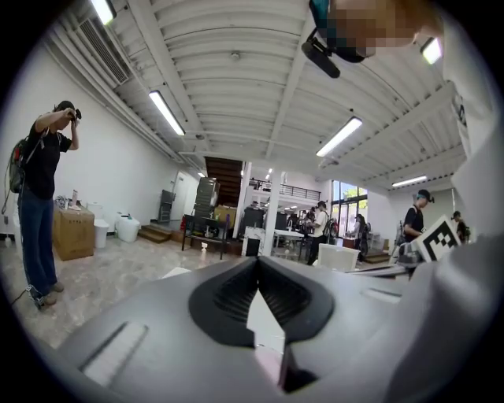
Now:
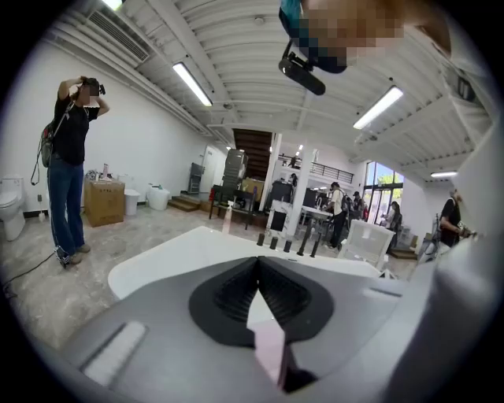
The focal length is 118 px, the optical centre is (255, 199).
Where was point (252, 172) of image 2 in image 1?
[224, 198]
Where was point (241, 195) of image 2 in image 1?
[214, 224]
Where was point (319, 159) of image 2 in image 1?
[287, 181]
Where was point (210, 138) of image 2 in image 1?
[182, 164]
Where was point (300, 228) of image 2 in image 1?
[275, 251]
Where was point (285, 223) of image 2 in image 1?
[259, 249]
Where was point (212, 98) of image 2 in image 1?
[185, 128]
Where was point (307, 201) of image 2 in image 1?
[279, 224]
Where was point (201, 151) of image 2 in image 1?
[172, 177]
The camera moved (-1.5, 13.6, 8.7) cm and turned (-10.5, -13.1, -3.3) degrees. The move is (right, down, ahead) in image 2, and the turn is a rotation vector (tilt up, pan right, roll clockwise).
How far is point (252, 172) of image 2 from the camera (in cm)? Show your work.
Same point in image 1: (224, 198)
Lens distortion: small
Corrected for the turn = (224, 198) rotated by (10.5, 13.1, 3.3) degrees = (252, 175)
Disparity in y = 175 − 172 = 3 px, too small to triangulate
Estimated depth ≈ 465.0 cm
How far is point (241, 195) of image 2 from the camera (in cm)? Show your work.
Same point in image 1: (214, 224)
Lens distortion: small
Corrected for the turn = (214, 224) rotated by (10.5, 13.1, 3.3) degrees = (242, 200)
Disparity in y = 200 − 195 = 5 px, too small to triangulate
Estimated depth ≈ 262.6 cm
